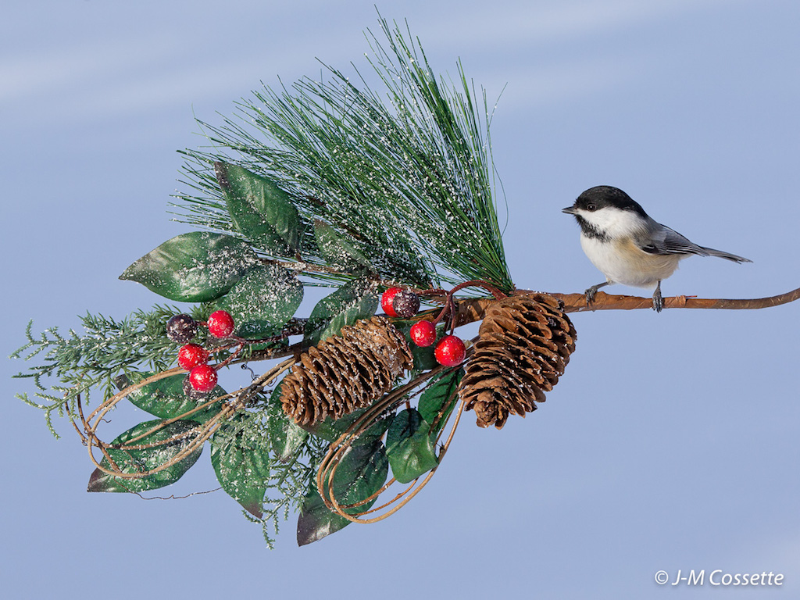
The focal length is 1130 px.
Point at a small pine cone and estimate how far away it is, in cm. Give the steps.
Pixel: (516, 358)
Opposite edges: (477, 423), (553, 297)
Size in pixels = √((553 − 477)² + (423 − 297)²) = 147 px
Real size ≈ 8.5 cm
Depth = focal length × real size / size in pixels = 1130 × 8.5 / 147 = 65.3 cm
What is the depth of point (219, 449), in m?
0.700
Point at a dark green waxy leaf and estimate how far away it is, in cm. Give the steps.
Pixel: (193, 266)
Opposite edges: (119, 277), (255, 257)
Size in pixels = √((255 − 119)² + (277 − 257)²) = 137 px
Real size ≈ 8.2 cm
Depth = focal length × real size / size in pixels = 1130 × 8.2 / 137 = 67.6 cm
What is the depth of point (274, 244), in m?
0.685
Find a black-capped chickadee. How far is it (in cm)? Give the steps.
Pixel: (630, 241)
Opposite edges: (565, 208), (751, 261)
Size in pixels = √((751 − 565)² + (261 − 208)²) = 193 px
Real size ≈ 12.3 cm
Depth = focal length × real size / size in pixels = 1130 × 12.3 / 193 = 72.0 cm
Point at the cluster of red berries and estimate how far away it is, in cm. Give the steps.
Pixel: (423, 328)
Opposite edges: (385, 291), (461, 362)
Size in pixels = √((461 − 385)² + (362 − 291)²) = 104 px
Real size ≈ 6.0 cm
Depth = focal length × real size / size in pixels = 1130 × 6.0 / 104 = 65.2 cm
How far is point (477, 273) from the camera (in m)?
0.701
